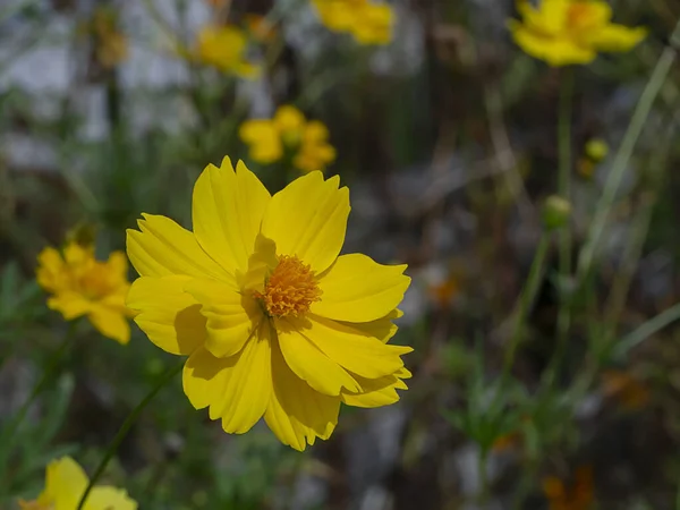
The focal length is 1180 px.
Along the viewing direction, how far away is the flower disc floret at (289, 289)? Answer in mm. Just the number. 199
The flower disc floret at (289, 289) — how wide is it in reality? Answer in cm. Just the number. 1.1
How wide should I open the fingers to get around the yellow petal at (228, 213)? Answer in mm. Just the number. 12
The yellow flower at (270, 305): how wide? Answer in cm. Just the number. 5.1
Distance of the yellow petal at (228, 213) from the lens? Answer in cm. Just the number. 19.5
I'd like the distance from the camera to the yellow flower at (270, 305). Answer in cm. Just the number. 20.0
